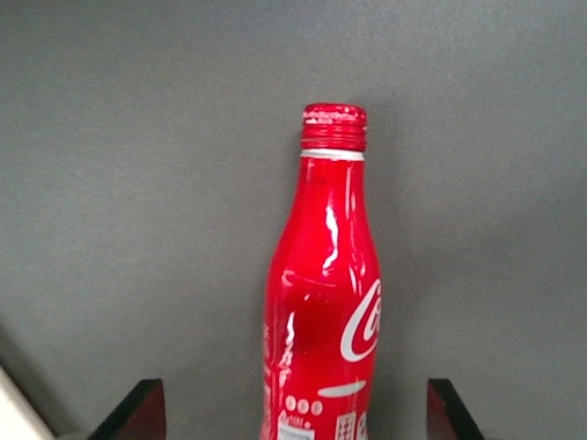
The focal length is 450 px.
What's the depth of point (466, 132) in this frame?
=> 20.8 centimeters.
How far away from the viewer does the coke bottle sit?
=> 17.4 centimeters.
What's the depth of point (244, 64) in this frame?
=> 21.3 centimeters.
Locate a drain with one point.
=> This image doesn't seem to have a drain in it.
